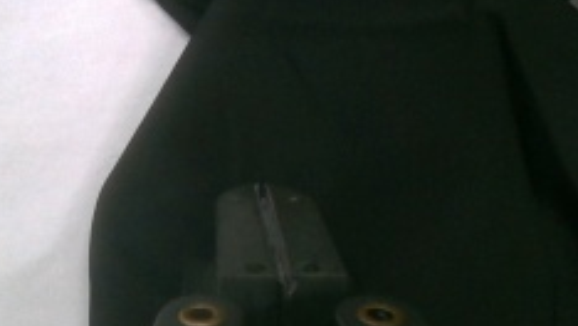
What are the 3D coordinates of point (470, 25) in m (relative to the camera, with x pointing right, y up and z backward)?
(0.047, 0.036, -0.152)

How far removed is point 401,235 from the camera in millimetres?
112

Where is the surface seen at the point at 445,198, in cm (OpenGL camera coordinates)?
(3.3, -0.8, -12.1)

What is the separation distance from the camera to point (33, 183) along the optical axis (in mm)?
105

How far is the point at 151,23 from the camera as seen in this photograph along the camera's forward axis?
0.437 feet

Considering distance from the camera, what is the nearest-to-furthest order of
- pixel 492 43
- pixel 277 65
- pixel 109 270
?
pixel 109 270
pixel 277 65
pixel 492 43

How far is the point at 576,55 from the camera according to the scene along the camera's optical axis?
0.151 meters

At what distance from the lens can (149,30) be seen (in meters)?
0.132

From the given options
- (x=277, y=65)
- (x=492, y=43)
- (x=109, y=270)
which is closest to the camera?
(x=109, y=270)

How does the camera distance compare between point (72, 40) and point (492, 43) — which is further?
point (492, 43)

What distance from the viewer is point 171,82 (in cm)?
11.2

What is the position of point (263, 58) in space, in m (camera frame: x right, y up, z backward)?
(-0.006, 0.023, -0.122)

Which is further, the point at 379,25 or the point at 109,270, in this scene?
the point at 379,25

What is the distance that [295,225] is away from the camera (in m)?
0.087

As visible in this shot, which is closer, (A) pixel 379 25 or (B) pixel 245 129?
(B) pixel 245 129

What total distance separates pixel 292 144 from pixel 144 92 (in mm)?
37

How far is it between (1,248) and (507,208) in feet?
0.353

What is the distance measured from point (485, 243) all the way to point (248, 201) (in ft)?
0.177

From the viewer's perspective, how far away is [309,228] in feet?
0.283

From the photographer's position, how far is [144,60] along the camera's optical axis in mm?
128

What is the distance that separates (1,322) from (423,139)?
0.097m

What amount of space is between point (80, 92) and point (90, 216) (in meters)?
0.033
